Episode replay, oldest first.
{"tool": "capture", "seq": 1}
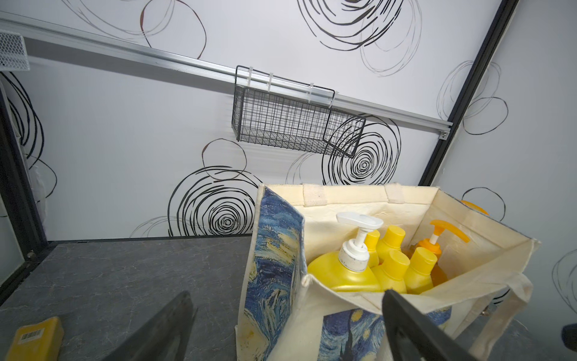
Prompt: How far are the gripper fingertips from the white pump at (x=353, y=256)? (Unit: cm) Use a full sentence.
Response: Right now, the white pump at (x=353, y=256) is 17.6 cm from the gripper tips.

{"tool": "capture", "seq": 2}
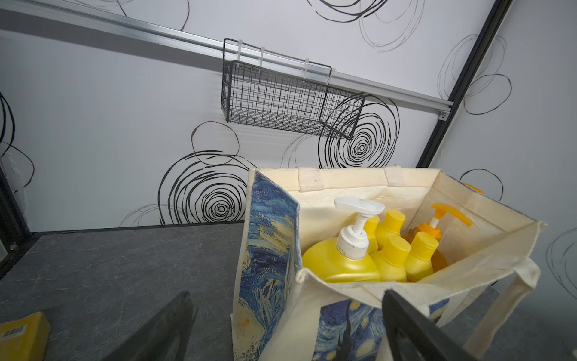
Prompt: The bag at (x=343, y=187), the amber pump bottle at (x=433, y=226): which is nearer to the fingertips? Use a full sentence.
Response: Of the bag at (x=343, y=187) and the amber pump bottle at (x=433, y=226), the one with less distance to the fingertips is the bag.

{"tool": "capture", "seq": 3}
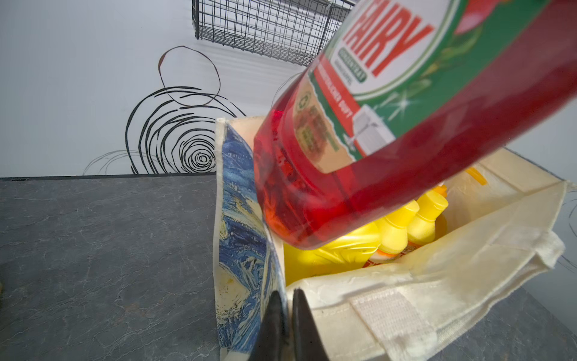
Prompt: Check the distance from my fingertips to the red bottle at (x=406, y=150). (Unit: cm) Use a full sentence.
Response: The gap between the jaw tips and the red bottle at (x=406, y=150) is about 7.8 cm.

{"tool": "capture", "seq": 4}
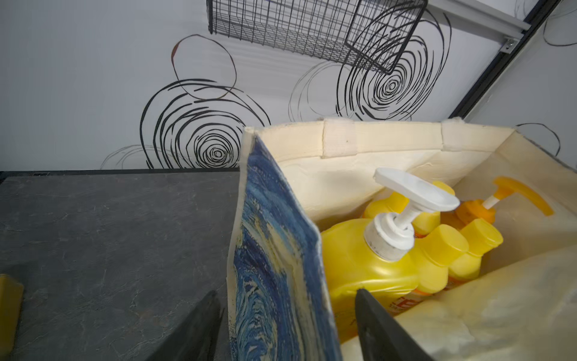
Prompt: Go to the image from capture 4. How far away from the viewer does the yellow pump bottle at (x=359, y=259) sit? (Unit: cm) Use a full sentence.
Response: The picture puts the yellow pump bottle at (x=359, y=259) at a depth of 17.3 cm.

